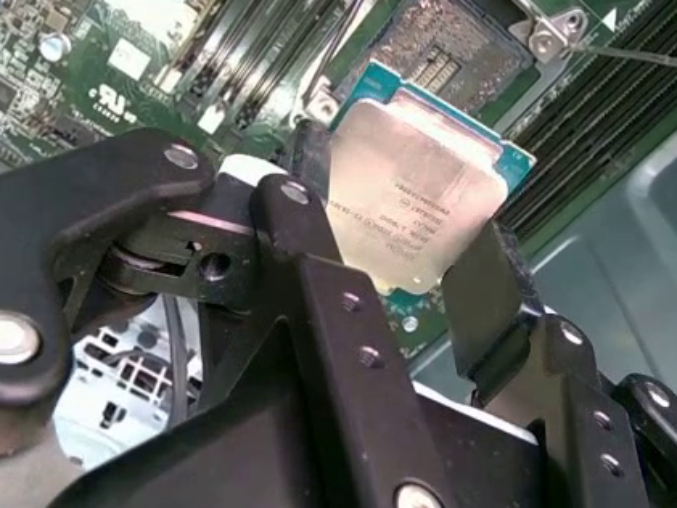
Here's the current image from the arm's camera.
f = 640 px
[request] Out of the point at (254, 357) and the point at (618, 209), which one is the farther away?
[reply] Seen from the camera, of the point at (254, 357) and the point at (618, 209) the further one is the point at (618, 209).
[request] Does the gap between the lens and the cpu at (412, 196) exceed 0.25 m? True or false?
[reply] false
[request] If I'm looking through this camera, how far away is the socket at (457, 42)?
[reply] The socket at (457, 42) is at a depth of 0.234 m.
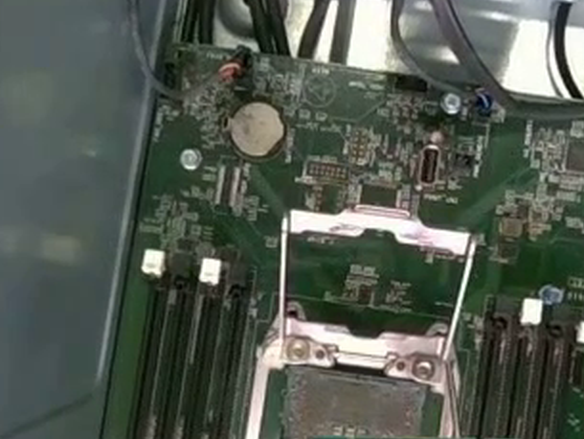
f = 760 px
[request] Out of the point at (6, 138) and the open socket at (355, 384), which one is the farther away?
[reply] Seen from the camera, of the point at (6, 138) and the open socket at (355, 384) the further one is the open socket at (355, 384).
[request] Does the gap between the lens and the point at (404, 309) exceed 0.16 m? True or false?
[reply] true
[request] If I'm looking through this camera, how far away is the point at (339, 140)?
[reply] The point at (339, 140) is at a depth of 0.288 m.
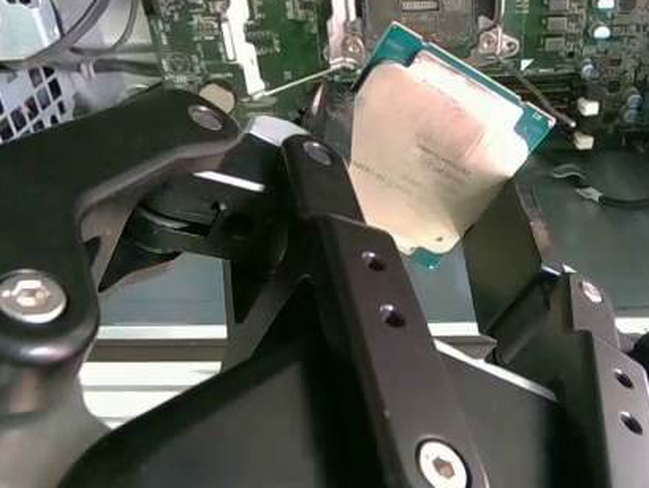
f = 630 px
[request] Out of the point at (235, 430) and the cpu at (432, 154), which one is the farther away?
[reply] Seen from the camera, of the point at (235, 430) and the cpu at (432, 154) the further one is the cpu at (432, 154).
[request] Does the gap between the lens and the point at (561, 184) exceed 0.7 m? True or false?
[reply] false
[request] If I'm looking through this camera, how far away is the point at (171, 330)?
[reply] The point at (171, 330) is at a depth of 0.251 m.
